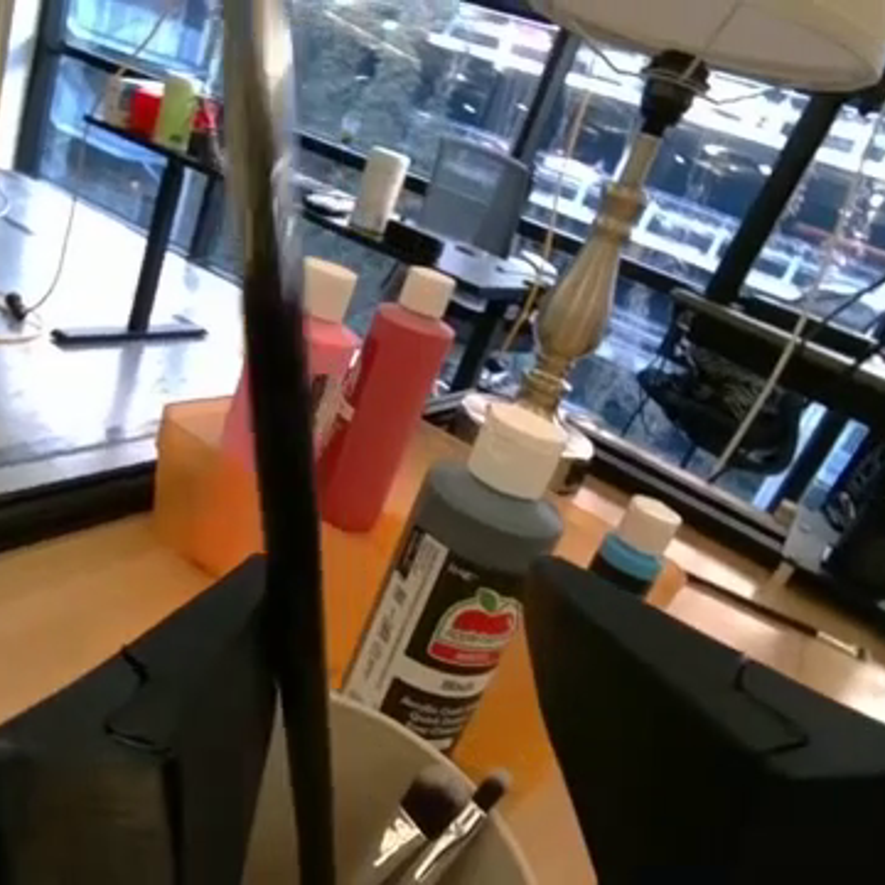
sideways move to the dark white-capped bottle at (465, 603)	right: 3.4 cm
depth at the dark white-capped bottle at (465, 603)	26.2 cm
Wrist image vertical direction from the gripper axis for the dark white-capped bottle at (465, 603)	down
